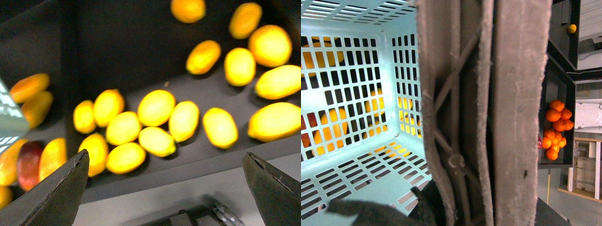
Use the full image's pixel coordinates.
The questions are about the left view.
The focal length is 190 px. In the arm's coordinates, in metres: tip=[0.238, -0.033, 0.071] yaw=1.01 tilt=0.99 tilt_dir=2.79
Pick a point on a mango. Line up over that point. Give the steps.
Mango: pixel (53, 157)
Going straight down, the gripper lands at: (197, 189)
Offset right in the image ≈ -0.283 m
Offset up in the image ≈ 0.057 m
Image right, in the arm's axes = (cos(yaw), sin(yaw)) = (cos(1.01), sin(1.01)) = (0.532, 0.847)
Image up, in the arm's axes = (-sin(yaw), cos(yaw)) = (-0.847, 0.532)
Move = offset right × image right + offset up × image up = -0.283 × (0.532, 0.847) + 0.057 × (-0.847, 0.532) = (-0.199, -0.209) m
Goal = tip + move = (0.238, -0.033) + (-0.199, -0.209) = (0.039, -0.242) m
Distance to move = √((-0.199)² + (-0.209)²) = 0.289 m
Already lined up (within 0.02 m)? 0.289 ≥ 0.02, so no
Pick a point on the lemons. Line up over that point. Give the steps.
Lemons: pixel (156, 107)
Going straight down, the gripper lands at: (197, 189)
Offset right in the image ≈ -0.061 m
Offset up in the image ≈ 0.145 m
Image right, in the arm's axes = (cos(yaw), sin(yaw)) = (cos(1.01), sin(1.01)) = (0.532, 0.847)
Image up, in the arm's axes = (-sin(yaw), cos(yaw)) = (-0.847, 0.532)
Move = offset right × image right + offset up × image up = -0.061 × (0.532, 0.847) + 0.145 × (-0.847, 0.532) = (-0.155, 0.025) m
Goal = tip + move = (0.238, -0.033) + (-0.155, 0.025) = (0.083, -0.008) m
Distance to move = √((-0.155)² + 0.025²) = 0.157 m
Already lined up (within 0.02 m)? 0.157 ≥ 0.02, so no
